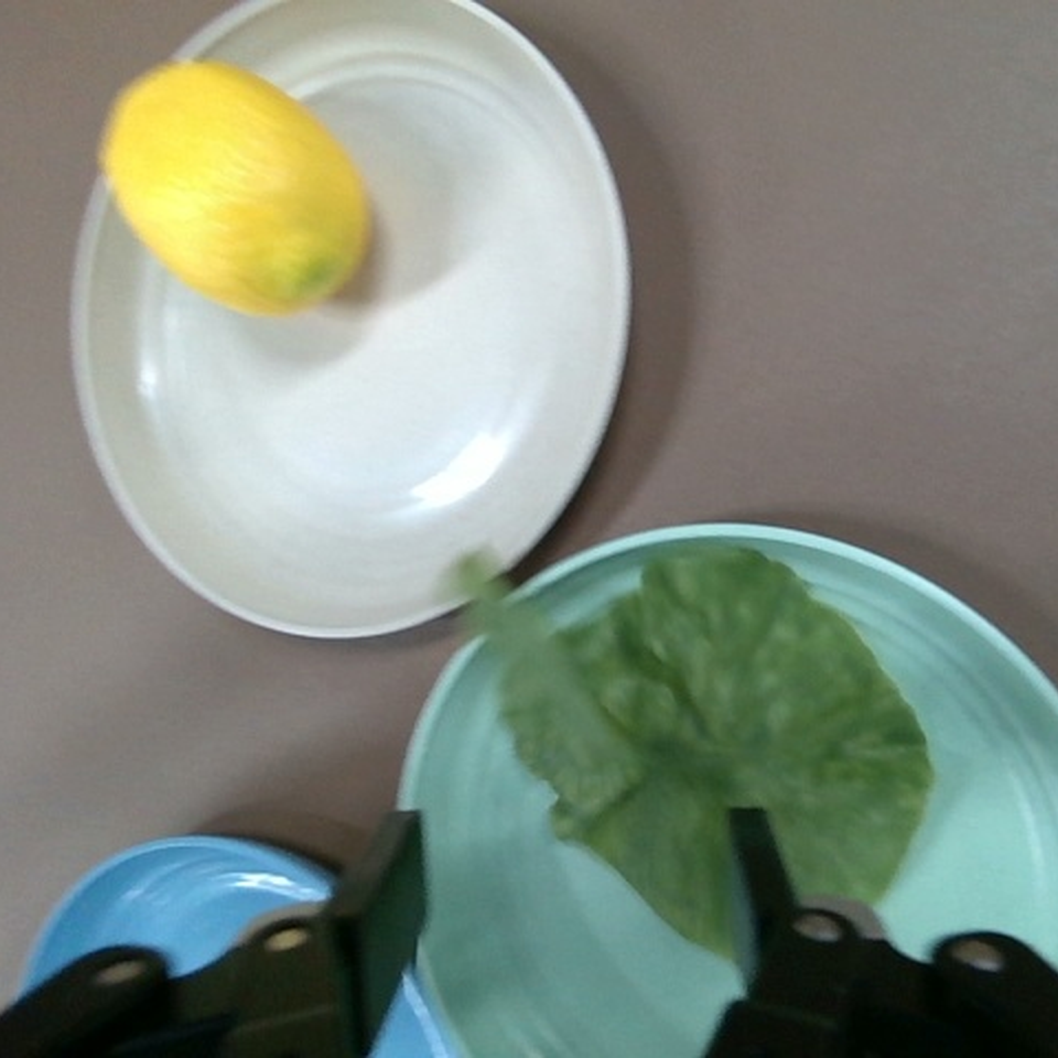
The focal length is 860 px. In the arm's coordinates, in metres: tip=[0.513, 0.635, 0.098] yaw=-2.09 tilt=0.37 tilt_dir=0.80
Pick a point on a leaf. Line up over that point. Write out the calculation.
Leaf: at (717, 693)
Where the gripper would land: (680, 745)
Offset right in the image ≈ 0.010 m
Offset up in the image ≈ 0.015 m
Image right, in the arm's axes = (cos(yaw), sin(yaw)) = (cos(-2.09), sin(-2.09)) = (-0.496, -0.868)
Image up, in the arm's axes = (-sin(yaw), cos(yaw)) = (0.868, -0.496)
Move = offset right · image right + offset up · image up = 0.010 · (-0.496, -0.868) + 0.015 · (0.868, -0.496) = (0.008, -0.016) m
Target = tip + move = (0.513, 0.635) + (0.008, -0.016) = (0.521, 0.619) m
Distance to move = √(0.008² + (-0.016)²) = 0.018 m
Lined up already (within 0.02 m)? 0.018 < 0.02, so yes
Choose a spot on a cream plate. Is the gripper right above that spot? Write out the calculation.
Cream plate: at (309, 463)
Where the gripper would land: (680, 745)
Offset right in the image ≈ -0.133 m
Offset up in the image ≈ 0.081 m
Image right, in the arm's axes = (cos(yaw), sin(yaw)) = (cos(-2.09), sin(-2.09)) = (-0.496, -0.868)
Image up, in the arm's axes = (-sin(yaw), cos(yaw)) = (0.868, -0.496)
Move = offset right · image right + offset up · image up = -0.133 · (-0.496, -0.868) + 0.081 · (0.868, -0.496) = (0.136, 0.075) m
Target = tip + move = (0.513, 0.635) + (0.136, 0.075) = (0.649, 0.710) m
Distance to move = √(0.136² + 0.075²) = 0.155 m
Lined up (within 0.02 m)? 0.155 ≥ 0.02, so no
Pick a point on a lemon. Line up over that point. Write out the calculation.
Lemon: at (232, 181)
Where the gripper would land: (680, 745)
Offset right in the image ≈ -0.109 m
Offset up in the image ≈ 0.153 m
Image right, in the arm's axes = (cos(yaw), sin(yaw)) = (cos(-2.09), sin(-2.09)) = (-0.496, -0.868)
Image up, in the arm's axes = (-sin(yaw), cos(yaw)) = (0.868, -0.496)
Move = offset right · image right + offset up · image up = -0.109 · (-0.496, -0.868) + 0.153 · (0.868, -0.496) = (0.187, 0.019) m
Target = tip + move = (0.513, 0.635) + (0.187, 0.019) = (0.700, 0.654) m
Distance to move = √(0.187² + 0.019²) = 0.188 m
Lined up already (within 0.02 m)? 0.188 ≥ 0.02, so no
